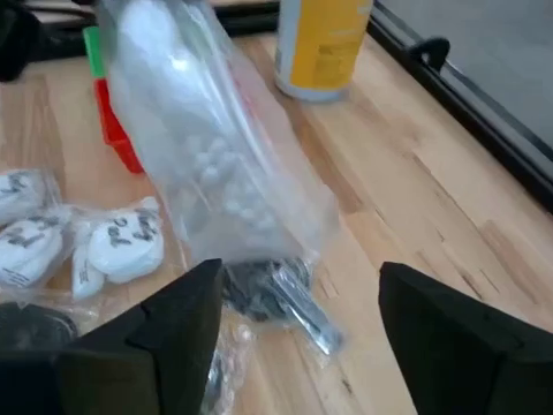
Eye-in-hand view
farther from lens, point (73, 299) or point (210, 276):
Point (73, 299).
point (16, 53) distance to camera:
17.3 cm.
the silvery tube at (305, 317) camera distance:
31.1 cm.
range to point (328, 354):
30.3 cm.
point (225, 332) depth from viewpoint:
30.4 cm.
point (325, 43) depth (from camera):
44.2 cm.
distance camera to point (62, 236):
31.8 cm.
